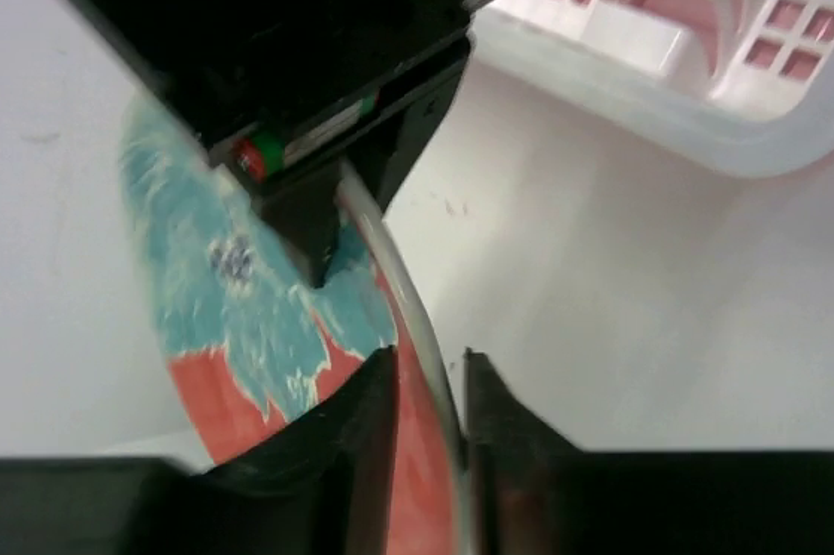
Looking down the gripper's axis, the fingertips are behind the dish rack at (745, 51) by 210 millimeters.
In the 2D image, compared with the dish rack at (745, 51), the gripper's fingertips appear lower.
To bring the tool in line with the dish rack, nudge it right.
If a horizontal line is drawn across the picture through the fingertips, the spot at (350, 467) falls below it.
